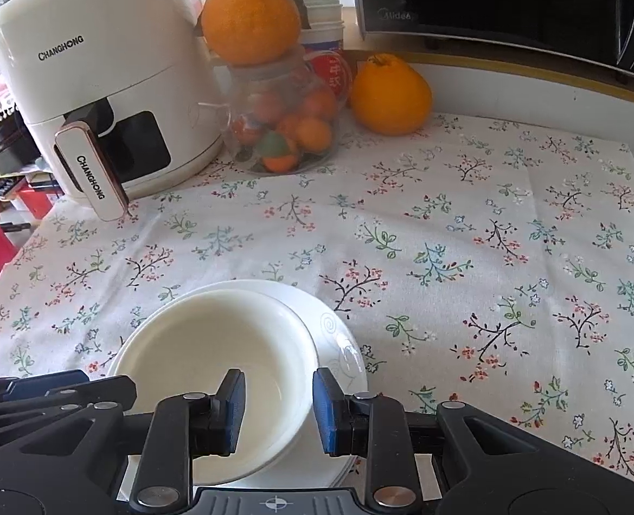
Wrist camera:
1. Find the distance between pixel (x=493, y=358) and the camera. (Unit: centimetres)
28.0
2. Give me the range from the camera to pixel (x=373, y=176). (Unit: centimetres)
42.9
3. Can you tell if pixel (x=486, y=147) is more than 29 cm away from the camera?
Yes
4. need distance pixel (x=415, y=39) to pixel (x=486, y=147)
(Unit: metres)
0.200
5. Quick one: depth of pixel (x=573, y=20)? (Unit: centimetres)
35.9
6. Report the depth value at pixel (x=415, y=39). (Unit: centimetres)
52.1
